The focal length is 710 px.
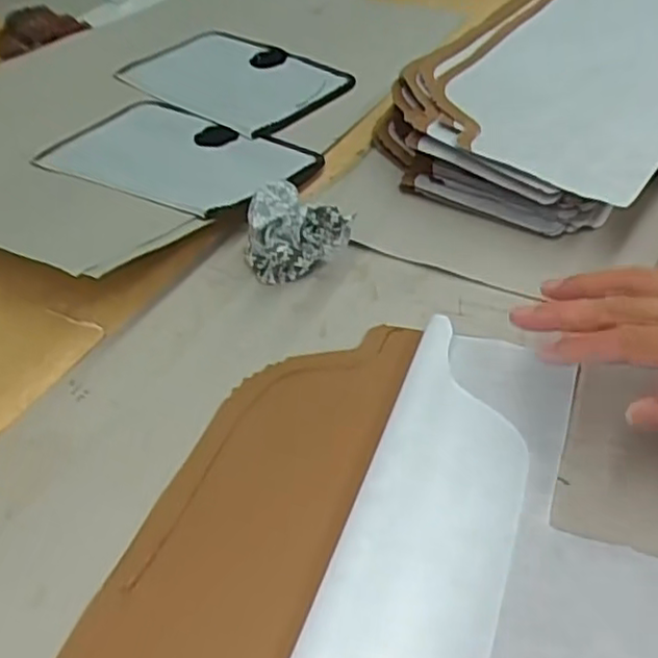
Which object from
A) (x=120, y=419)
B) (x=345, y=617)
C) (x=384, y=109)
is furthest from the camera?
(x=384, y=109)

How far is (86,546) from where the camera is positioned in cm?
35.3

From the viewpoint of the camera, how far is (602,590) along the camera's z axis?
0.311 metres

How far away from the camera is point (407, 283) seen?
0.467 metres

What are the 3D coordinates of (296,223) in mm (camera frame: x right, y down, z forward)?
(-22, -71, 474)

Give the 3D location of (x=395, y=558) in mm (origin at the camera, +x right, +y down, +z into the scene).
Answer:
(30, 105, 323)

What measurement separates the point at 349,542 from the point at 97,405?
18.3 centimetres

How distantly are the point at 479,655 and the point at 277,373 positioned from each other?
192 millimetres

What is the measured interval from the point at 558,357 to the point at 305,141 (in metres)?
0.328

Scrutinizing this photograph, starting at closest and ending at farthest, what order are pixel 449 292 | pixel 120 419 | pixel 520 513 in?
pixel 520 513 < pixel 120 419 < pixel 449 292

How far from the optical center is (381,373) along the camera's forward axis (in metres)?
0.416

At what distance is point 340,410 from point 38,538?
0.172 meters

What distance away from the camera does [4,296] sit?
1.622 ft

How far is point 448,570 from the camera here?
0.321 meters

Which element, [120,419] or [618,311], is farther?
[120,419]

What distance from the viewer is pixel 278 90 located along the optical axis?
0.684m

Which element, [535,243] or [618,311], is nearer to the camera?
[618,311]

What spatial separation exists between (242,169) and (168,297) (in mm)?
149

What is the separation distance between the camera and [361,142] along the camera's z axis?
0.580m

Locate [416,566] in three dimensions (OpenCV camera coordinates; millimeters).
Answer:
(40, 108, 321)

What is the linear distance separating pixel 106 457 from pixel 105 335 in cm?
9.6

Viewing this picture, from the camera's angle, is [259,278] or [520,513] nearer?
[520,513]

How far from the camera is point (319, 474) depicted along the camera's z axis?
0.382 metres
